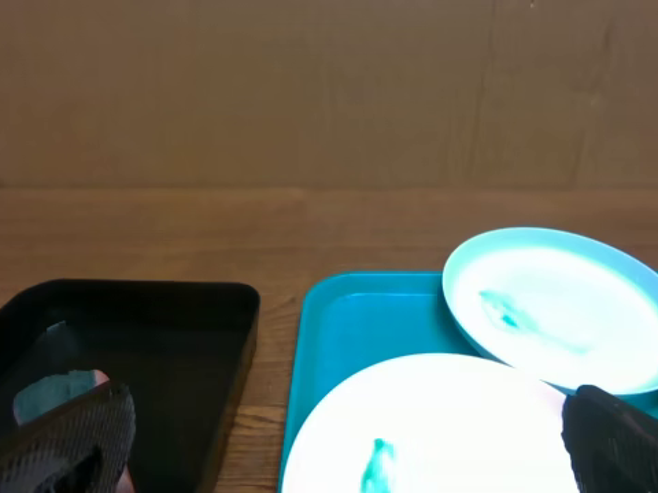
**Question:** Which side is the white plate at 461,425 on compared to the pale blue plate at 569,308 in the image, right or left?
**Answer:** left

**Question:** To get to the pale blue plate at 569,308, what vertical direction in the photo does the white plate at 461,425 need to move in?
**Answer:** up

